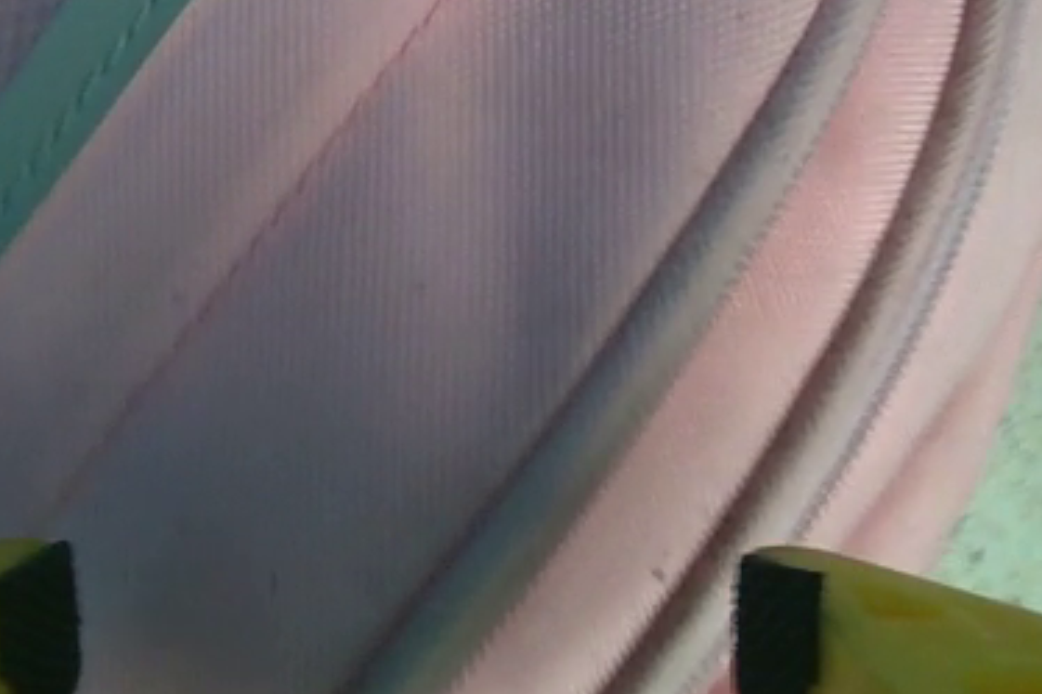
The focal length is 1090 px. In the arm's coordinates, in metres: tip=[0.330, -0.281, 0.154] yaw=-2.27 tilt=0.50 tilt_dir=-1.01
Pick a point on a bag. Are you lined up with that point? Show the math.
Bag: at (430, 176)
Spot straight below the gripper: (399, 600)
Gap right in the picture ~ 0.003 m
Gap up in the picture ~ 0.037 m
Picture right, in the arm's axes = (cos(yaw), sin(yaw)) = (cos(-2.27), sin(-2.27)) = (-0.644, -0.765)
Picture up, in the arm's axes = (-sin(yaw), cos(yaw)) = (0.765, -0.644)
Move = gap right * picture right + gap up * picture up = 0.003 * (-0.644, -0.765) + 0.037 * (0.765, -0.644) = (0.026, -0.026) m
Target = tip + move = (0.330, -0.281) + (0.026, -0.026) = (0.356, -0.307) m
Length of the move = sqrt(0.026**2 + (-0.026)**2) = 0.037 m
Lined up (within 0.02 m)? 0.037 >= 0.02, so no
